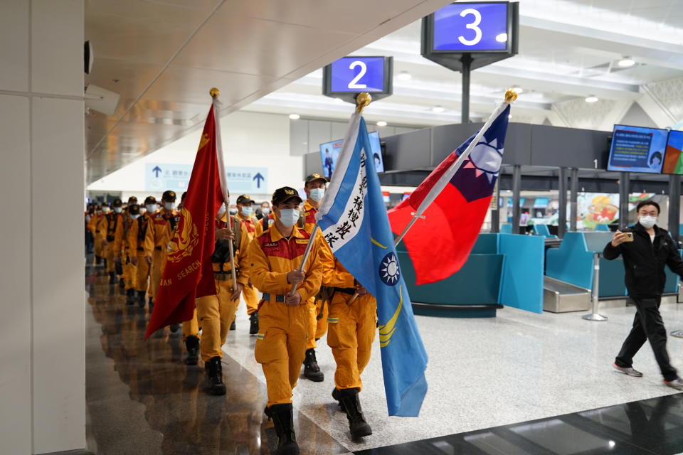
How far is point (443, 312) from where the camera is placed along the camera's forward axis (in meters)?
8.14

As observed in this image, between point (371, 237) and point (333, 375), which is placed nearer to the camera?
point (371, 237)

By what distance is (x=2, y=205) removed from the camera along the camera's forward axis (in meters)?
2.95

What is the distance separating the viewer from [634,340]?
5281 mm

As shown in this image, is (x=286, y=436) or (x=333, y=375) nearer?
(x=286, y=436)

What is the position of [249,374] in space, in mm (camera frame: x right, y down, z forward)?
(-823, 1313, 5082)

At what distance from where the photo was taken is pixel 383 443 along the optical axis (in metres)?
3.54

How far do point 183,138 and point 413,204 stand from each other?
19.8 metres

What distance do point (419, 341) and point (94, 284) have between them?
9826 millimetres

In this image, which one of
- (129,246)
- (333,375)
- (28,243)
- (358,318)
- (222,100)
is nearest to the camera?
(28,243)

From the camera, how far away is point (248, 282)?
5.29 m

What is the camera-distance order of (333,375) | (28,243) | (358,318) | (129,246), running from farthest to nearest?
(129,246) → (333,375) → (358,318) → (28,243)

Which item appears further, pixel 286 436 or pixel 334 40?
pixel 334 40

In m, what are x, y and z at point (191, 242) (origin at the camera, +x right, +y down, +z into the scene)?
(-1.02, 0.10, 3.89)

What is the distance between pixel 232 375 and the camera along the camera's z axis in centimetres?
504

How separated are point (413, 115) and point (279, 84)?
2035cm

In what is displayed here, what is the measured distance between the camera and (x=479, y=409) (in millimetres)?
4230

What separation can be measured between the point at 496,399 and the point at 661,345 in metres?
1.67

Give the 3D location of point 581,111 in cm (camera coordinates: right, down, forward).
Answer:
(966, -465, 2288)

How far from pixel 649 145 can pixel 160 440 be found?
10515 millimetres

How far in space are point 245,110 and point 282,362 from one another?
21.1 m

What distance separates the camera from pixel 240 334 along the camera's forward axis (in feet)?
22.5

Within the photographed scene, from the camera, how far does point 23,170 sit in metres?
2.97
